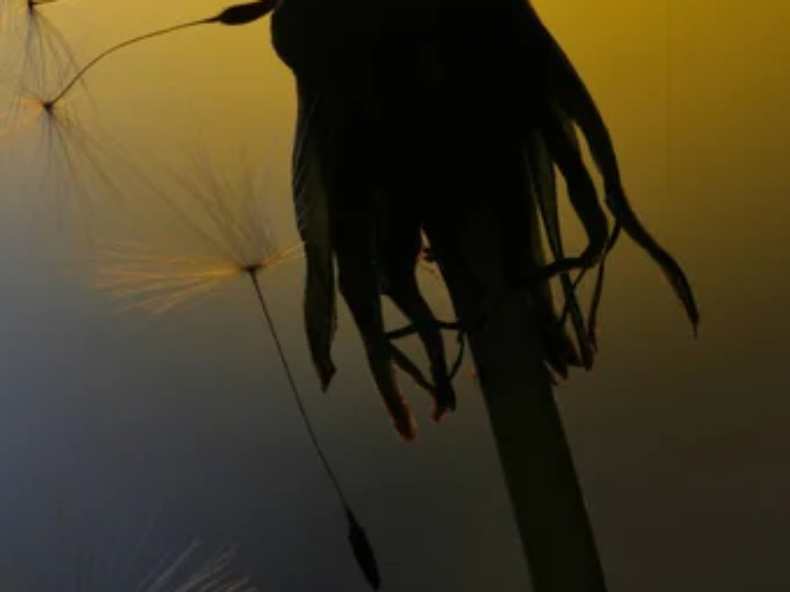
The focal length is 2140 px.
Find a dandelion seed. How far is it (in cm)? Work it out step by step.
Position in the image: (214, 268)
Edge pixels: (163, 193), (377, 588)
Span in the image = √((377 − 163)² + (588 − 193)²) = 449 px
Actual span ≈ 1.8 cm
Depth = focal length × actual span ÷ span in the image = 2140 × 1.8 ÷ 449 = 8.6 cm
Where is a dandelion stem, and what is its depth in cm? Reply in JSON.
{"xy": [563, 576], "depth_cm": 7.8}
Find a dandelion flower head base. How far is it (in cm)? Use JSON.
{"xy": [444, 154], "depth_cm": 7.5}
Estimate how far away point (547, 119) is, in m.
0.077
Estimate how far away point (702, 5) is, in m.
0.089
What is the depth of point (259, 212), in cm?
8.7
